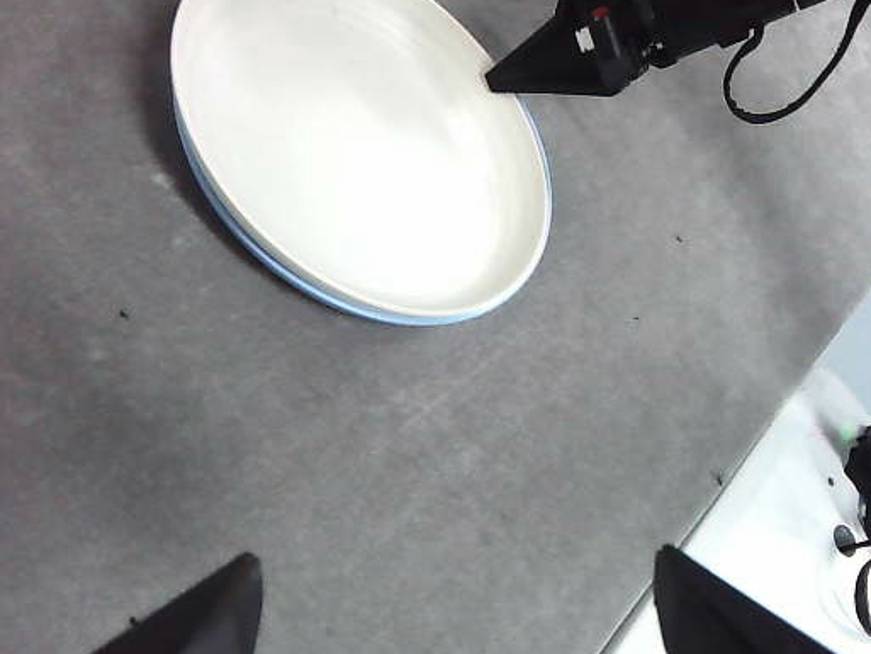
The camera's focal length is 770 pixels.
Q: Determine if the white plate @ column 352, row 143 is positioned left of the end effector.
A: yes
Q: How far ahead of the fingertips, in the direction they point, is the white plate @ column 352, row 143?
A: 12.3 inches
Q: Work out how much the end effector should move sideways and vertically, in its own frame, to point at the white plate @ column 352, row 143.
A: left 2.3 inches, then up 1.9 inches
